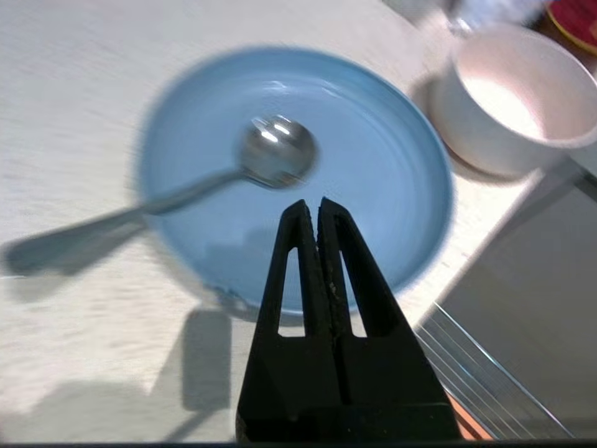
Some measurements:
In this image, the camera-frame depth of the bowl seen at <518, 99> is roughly 330mm.
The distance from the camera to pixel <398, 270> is 239mm.
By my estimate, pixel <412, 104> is 284mm from the camera.
